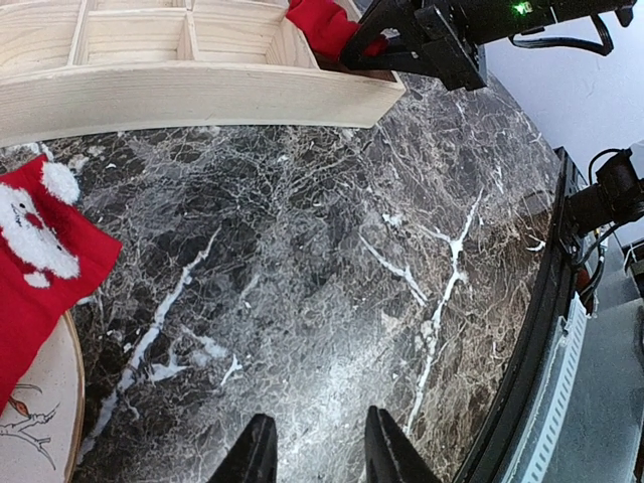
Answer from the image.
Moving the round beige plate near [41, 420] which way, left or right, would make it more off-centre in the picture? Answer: left
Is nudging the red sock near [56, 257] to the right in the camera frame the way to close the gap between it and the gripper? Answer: yes
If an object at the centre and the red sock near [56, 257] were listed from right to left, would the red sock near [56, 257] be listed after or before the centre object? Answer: after
